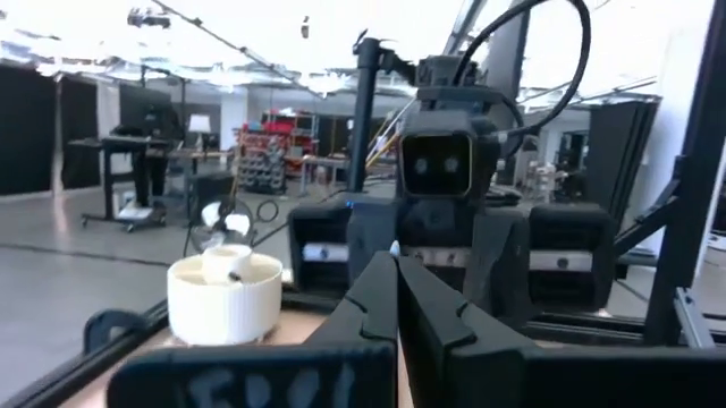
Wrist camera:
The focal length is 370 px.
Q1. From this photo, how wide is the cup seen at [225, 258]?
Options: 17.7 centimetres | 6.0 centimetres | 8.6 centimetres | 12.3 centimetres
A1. 6.0 centimetres

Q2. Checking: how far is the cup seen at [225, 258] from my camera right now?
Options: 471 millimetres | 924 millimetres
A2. 471 millimetres

